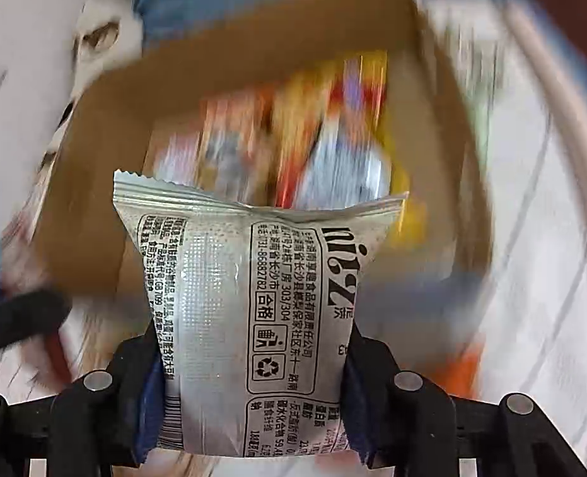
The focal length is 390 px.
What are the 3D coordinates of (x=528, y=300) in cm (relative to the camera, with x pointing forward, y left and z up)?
(22.3, -15.6, -4.4)

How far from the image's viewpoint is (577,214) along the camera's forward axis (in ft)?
0.706

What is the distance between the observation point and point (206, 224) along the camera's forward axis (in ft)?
0.329

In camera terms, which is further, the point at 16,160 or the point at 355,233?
the point at 16,160

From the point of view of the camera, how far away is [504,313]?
0.229m

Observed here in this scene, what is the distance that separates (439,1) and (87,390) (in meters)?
0.462

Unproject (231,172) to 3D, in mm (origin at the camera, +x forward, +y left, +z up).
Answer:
(322, 52, 55)

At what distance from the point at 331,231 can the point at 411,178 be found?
0.664ft

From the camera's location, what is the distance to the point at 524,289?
0.739ft

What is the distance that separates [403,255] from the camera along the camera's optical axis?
0.267 m

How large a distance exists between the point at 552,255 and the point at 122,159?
413mm

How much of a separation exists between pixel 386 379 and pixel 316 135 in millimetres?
235

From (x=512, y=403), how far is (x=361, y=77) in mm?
298

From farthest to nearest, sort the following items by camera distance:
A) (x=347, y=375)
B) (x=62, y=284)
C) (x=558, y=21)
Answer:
1. (x=558, y=21)
2. (x=62, y=284)
3. (x=347, y=375)

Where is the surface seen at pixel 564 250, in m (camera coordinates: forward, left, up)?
(0.215, -0.182, -0.012)

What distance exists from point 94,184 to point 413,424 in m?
0.378

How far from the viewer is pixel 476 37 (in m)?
0.309

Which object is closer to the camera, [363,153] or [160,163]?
[363,153]

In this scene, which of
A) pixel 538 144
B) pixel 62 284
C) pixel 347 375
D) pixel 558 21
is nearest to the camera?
pixel 347 375

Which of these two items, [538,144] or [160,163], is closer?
[538,144]

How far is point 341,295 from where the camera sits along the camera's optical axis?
0.095 meters

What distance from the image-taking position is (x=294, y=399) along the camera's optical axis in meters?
0.095

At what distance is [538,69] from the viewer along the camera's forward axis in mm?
269
